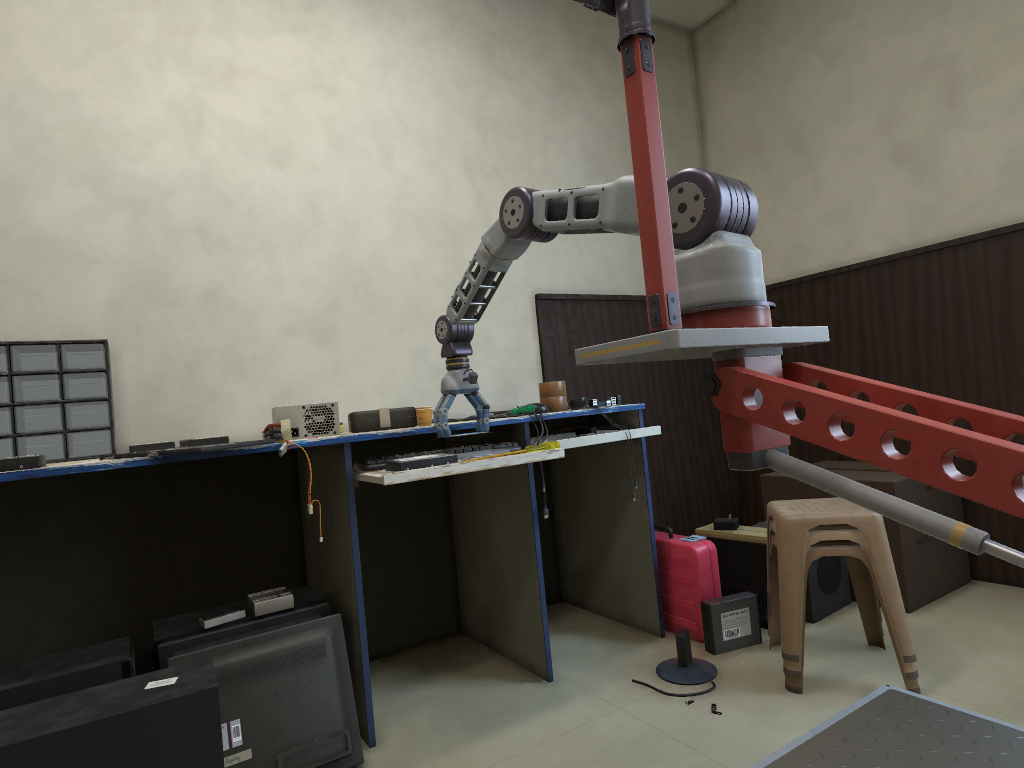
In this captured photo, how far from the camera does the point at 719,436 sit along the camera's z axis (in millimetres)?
2992

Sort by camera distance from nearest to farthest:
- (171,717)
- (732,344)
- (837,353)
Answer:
(732,344) < (171,717) < (837,353)

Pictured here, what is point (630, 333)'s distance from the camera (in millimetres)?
2738

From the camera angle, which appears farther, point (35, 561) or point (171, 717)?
point (35, 561)

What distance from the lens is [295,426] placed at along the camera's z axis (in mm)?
1541

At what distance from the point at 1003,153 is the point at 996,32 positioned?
0.408 m

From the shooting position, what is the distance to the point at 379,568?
2.033 m

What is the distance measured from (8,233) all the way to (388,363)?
1091mm

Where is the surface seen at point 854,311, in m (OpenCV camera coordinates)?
(1.401, -0.297, 2.511)

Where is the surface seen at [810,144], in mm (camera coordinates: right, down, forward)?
(1287, -1032, 2645)

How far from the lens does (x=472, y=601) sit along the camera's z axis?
82.24 inches

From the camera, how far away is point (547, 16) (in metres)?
2.656

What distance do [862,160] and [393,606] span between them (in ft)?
8.118

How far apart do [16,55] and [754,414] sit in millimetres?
2086

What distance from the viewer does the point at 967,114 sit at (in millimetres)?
2156

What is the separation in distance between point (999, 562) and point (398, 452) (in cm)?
212.5

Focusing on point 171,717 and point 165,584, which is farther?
point 165,584

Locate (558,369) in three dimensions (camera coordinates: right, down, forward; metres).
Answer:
(0.190, -0.059, 2.512)

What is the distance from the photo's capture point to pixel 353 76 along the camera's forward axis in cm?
216.6

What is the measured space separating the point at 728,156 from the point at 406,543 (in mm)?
2362

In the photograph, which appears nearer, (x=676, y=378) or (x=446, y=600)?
(x=446, y=600)

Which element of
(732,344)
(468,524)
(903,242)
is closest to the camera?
(732,344)

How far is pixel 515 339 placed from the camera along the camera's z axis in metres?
2.435
